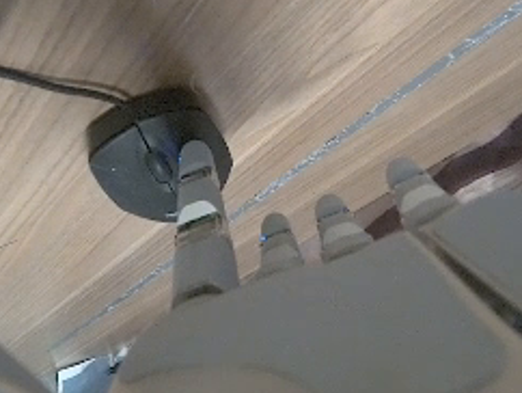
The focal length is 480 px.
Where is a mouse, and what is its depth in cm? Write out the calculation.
Location: (143, 128)
Edge pixels: (103, 190), (210, 117)
Apparent size = √((210 - 103)² + (190 - 117)²) = 130 px
True size ≈ 5.5 cm
Depth = focal length · true size / apparent size = 480 · 5.5 / 130 = 20.3 cm
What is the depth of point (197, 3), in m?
0.16
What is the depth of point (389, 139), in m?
0.39
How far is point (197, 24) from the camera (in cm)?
17.3
